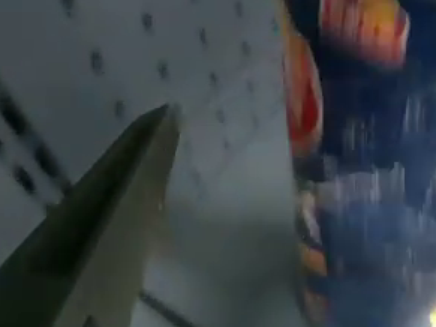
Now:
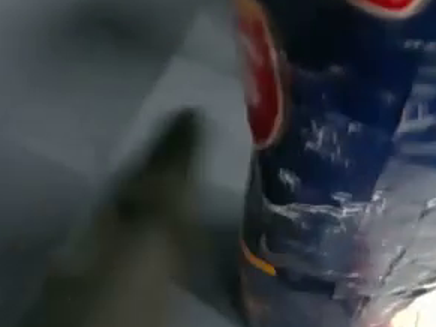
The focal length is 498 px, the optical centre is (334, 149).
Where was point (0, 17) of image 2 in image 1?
hidden
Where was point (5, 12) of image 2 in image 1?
hidden
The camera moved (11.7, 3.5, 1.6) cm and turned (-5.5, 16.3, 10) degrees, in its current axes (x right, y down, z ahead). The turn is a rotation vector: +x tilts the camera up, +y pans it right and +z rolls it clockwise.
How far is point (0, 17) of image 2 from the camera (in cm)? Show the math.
Match in image 1: hidden, so can't triangulate
Depth ≈ 28.2 cm
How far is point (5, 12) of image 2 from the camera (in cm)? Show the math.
Match in image 1: hidden, so can't triangulate
Depth ≈ 28.5 cm
